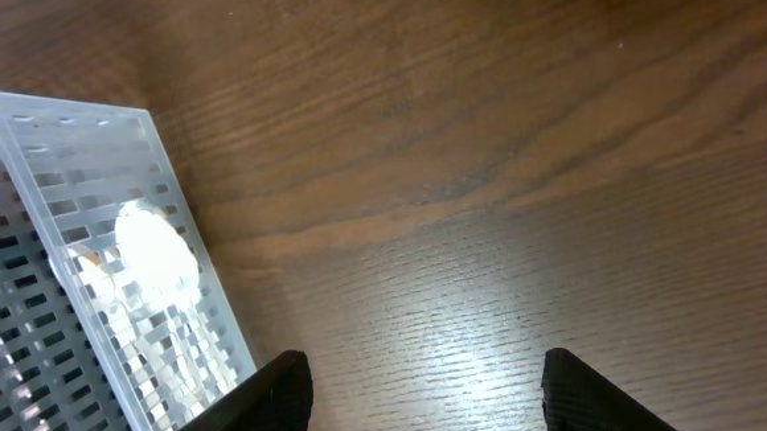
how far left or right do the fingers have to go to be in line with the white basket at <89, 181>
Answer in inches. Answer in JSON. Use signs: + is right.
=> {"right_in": -6.5}
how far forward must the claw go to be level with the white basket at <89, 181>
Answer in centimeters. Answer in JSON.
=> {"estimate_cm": 12.9}
